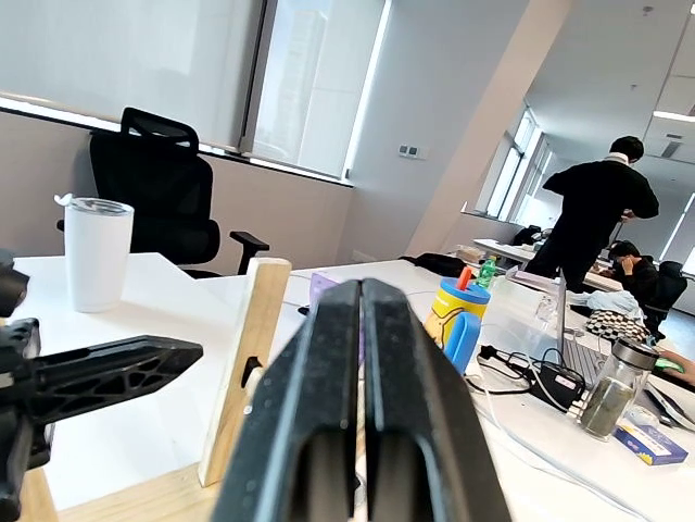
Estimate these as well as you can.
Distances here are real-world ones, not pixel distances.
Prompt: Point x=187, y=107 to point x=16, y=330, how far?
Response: 1836 mm

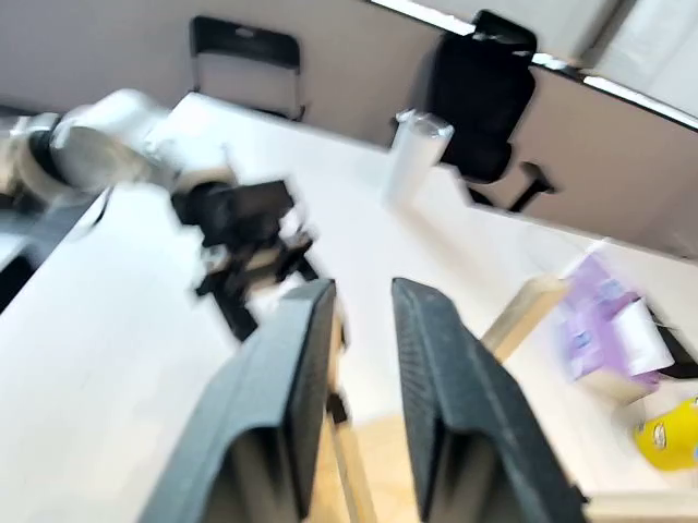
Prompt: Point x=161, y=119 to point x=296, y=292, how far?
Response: 326 mm

